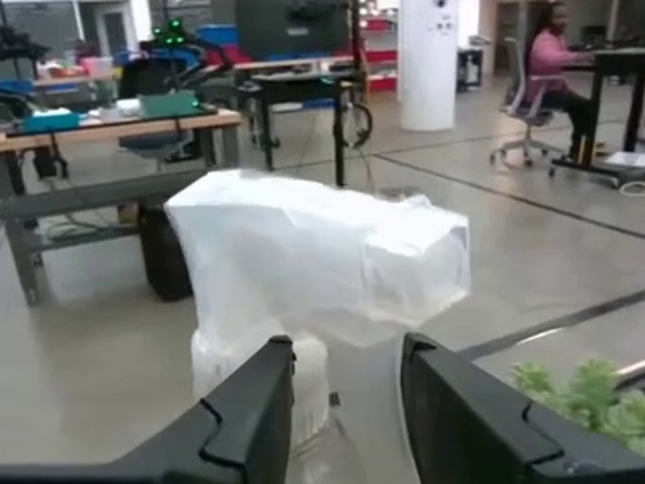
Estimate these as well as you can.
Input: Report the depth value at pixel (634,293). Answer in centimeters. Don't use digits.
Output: two hundred forty-two centimetres
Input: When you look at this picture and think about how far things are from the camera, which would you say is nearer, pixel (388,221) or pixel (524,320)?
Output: pixel (388,221)
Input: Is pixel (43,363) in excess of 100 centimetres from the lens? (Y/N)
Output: Y
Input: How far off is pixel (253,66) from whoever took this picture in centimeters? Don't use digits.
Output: three hundred twenty-four centimetres
